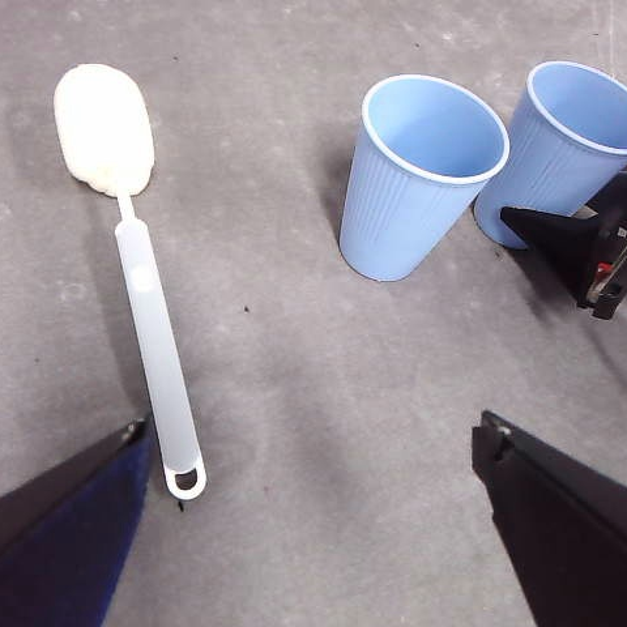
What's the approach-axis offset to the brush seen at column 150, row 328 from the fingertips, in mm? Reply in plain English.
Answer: Looking down the gripper's axis, the fingertips are behind the brush seen at column 150, row 328 by 176mm.
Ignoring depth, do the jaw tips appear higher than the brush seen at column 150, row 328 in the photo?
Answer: No.
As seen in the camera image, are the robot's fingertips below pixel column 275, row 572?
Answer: No.
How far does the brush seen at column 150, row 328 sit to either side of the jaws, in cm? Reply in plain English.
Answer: Measured sideways from the fingers, the position of the brush seen at column 150, row 328 is 8.7cm to the left.
